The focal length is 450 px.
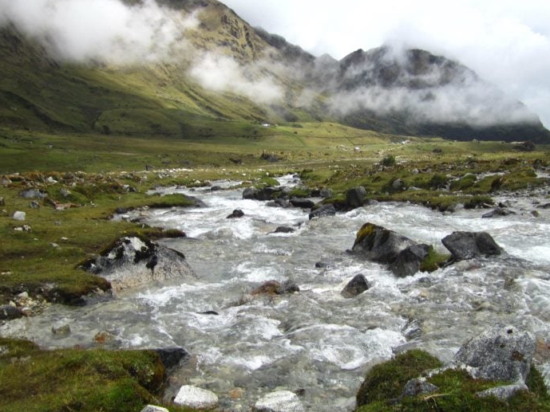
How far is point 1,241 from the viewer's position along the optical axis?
31.4 metres

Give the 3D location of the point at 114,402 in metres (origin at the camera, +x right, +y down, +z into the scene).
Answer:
(-4.39, 5.42, 12.24)

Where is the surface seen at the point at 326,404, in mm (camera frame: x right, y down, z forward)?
(1613, 6249, 13769)

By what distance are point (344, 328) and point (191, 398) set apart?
815 centimetres

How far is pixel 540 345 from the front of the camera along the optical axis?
16.3 metres

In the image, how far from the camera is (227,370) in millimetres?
16451

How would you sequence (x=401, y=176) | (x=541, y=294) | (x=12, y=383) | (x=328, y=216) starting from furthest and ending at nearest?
(x=401, y=176)
(x=328, y=216)
(x=541, y=294)
(x=12, y=383)

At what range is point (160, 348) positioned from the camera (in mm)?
16776

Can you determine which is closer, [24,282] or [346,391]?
[346,391]

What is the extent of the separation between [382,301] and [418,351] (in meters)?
9.16

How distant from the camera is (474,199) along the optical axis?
48896 mm

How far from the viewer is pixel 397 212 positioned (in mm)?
48658

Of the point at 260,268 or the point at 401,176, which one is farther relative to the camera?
the point at 401,176

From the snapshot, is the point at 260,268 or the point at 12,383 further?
the point at 260,268

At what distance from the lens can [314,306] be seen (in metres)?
22.7

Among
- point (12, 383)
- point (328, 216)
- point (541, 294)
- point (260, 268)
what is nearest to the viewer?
point (12, 383)

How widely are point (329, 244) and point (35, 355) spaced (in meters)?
24.9

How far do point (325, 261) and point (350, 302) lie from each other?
9.21 metres

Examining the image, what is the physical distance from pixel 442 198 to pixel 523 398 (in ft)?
145

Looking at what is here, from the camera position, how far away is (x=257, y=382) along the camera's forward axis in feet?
50.8

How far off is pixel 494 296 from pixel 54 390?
1977 centimetres

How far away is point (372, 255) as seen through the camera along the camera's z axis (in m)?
31.7

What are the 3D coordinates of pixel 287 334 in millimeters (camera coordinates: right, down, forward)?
(582, 5716, 19588)
